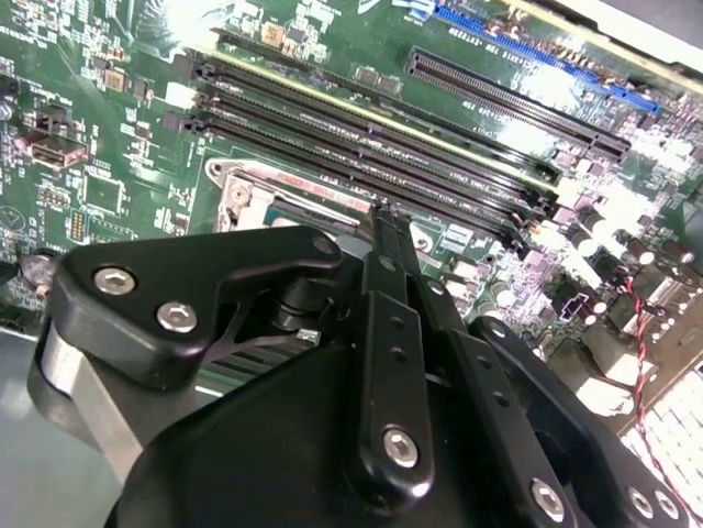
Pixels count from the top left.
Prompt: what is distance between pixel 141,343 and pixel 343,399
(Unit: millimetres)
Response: approximately 35 millimetres

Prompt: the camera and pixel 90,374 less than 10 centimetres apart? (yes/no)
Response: yes

